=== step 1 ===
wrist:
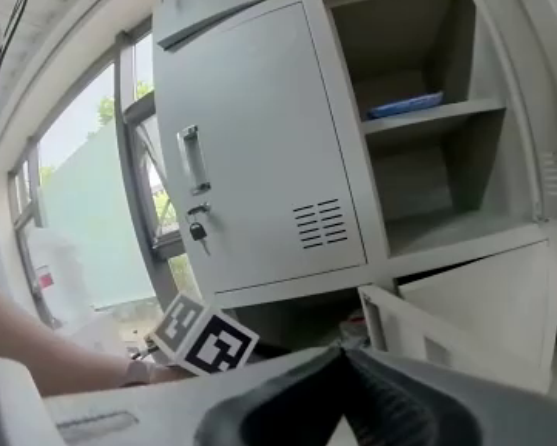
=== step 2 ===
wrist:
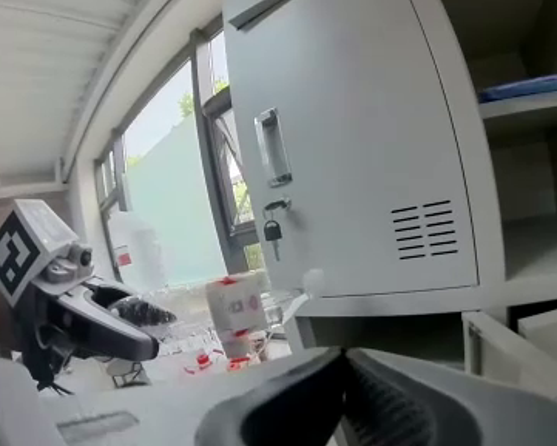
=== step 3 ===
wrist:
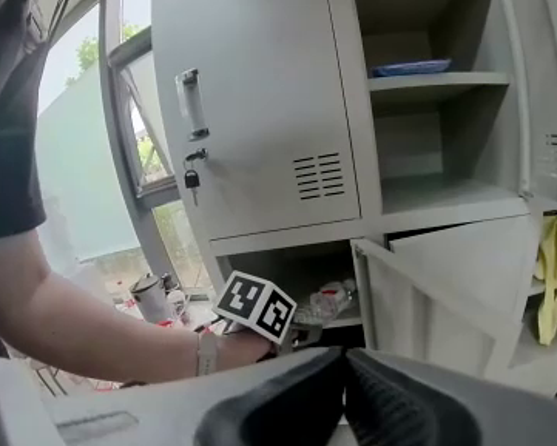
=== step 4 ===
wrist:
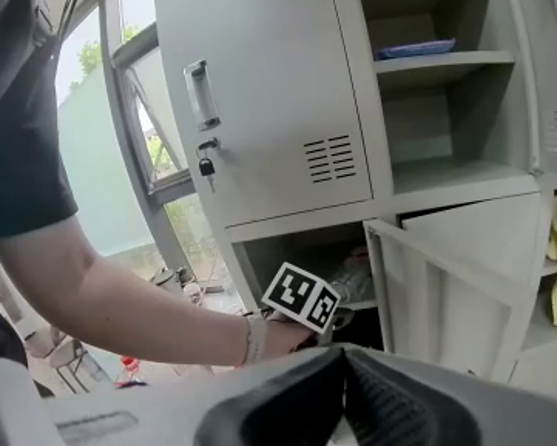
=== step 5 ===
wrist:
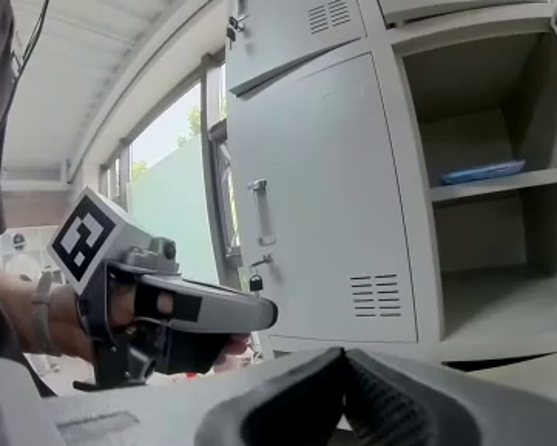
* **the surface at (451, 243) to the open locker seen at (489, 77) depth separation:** 24.1 cm
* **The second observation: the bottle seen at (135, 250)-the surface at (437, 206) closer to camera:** the surface at (437, 206)
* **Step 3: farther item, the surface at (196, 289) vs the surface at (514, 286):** the surface at (196, 289)
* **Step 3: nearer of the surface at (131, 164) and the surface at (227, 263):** the surface at (227, 263)
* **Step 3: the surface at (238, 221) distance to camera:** 39.1 cm
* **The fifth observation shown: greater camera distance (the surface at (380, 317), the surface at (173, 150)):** the surface at (173, 150)
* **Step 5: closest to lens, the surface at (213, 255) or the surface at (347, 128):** the surface at (347, 128)
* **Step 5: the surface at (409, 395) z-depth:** 5.3 cm
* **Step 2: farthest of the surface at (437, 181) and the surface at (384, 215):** the surface at (384, 215)
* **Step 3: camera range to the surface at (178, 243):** 151.6 cm
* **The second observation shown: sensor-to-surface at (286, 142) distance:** 31.3 cm
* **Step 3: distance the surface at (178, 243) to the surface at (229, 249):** 124.1 cm
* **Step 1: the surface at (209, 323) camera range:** 21.8 cm
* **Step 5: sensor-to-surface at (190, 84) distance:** 186.9 cm
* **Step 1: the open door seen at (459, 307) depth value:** 24.7 cm
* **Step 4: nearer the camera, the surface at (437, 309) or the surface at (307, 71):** the surface at (437, 309)
